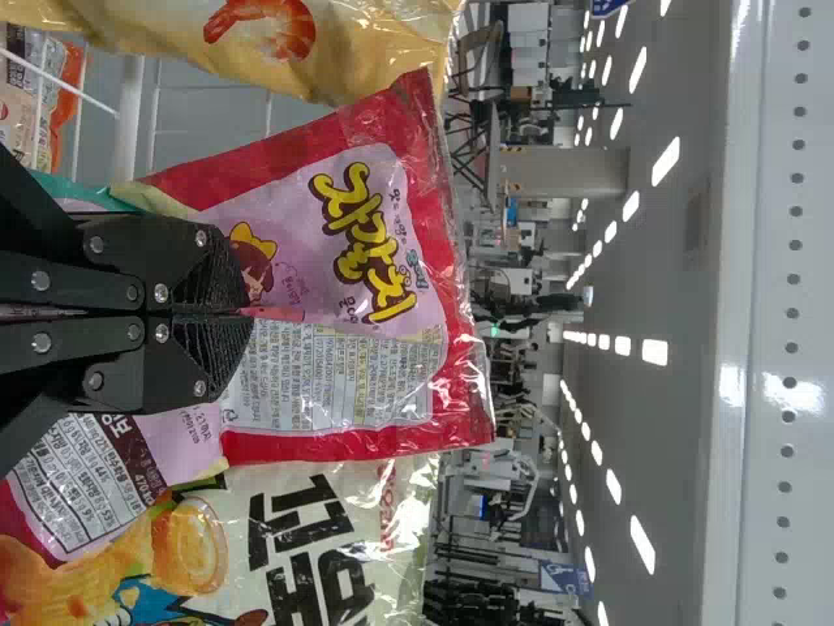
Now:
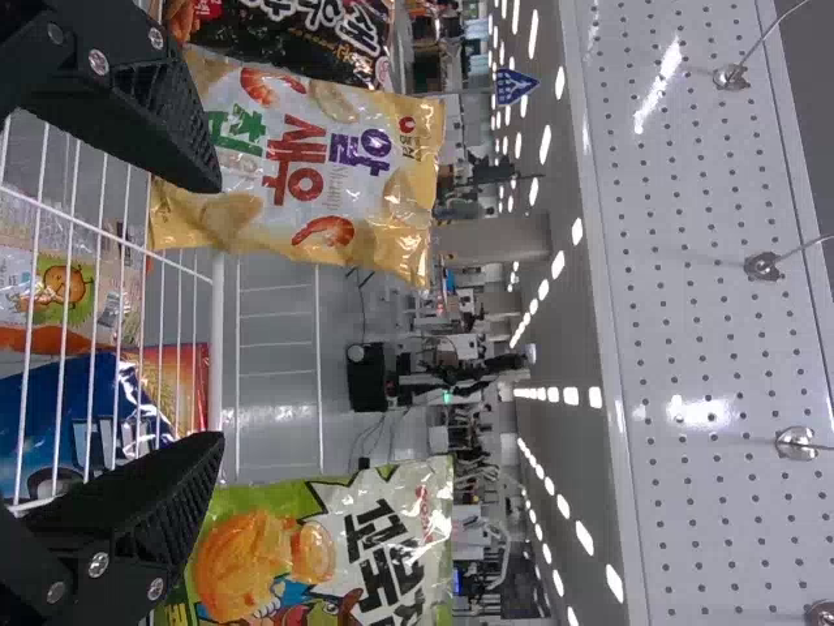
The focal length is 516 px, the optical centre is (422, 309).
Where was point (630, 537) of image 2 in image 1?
[720, 603]
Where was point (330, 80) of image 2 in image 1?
out of view
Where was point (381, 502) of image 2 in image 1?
[317, 480]
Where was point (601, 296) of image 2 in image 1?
[738, 188]
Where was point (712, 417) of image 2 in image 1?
out of view
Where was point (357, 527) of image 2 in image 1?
[270, 515]
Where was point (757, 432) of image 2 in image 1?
out of view
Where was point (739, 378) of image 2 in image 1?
out of view
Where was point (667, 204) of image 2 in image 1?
out of view
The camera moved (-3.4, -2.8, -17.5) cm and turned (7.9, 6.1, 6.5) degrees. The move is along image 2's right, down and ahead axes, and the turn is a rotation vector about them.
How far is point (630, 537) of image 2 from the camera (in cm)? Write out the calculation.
In image 1: (720, 603)
Lens distortion: small
Without the rotation = (720, 603) rotated by (-7.9, -6.1, -6.5) degrees = (708, 649)
Shift in y = 649 - 537 = 112 px
Pixels from centre = 649 - 309 = 340 px
Depth = (focal length * move down - pixels from centre * move ahead) / shift = (516 * (-2.8) - 340 * (-17.5)) / 112 = (-1444.8 - (-5950)) / 112 = 4505.2 / 112 = 40.2 cm
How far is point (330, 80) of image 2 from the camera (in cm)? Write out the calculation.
In image 1: out of view, so can't triangulate
Depth by eye: about 46.1 cm
